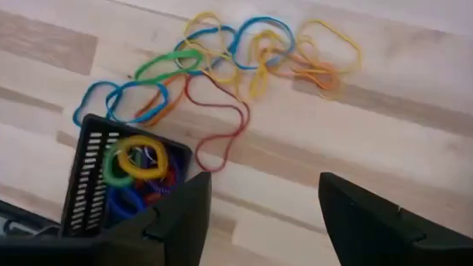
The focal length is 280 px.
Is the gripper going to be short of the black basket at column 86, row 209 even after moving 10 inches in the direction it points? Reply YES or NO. NO
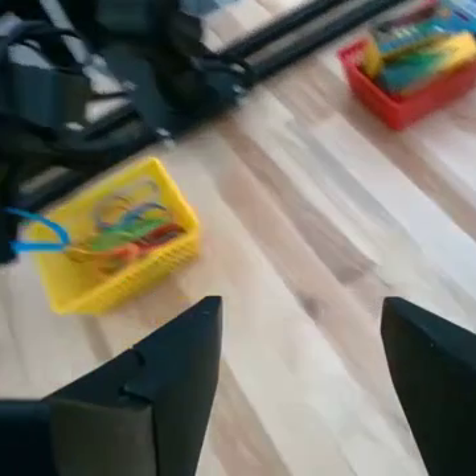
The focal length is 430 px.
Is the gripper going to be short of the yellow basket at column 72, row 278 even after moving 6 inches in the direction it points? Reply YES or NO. YES
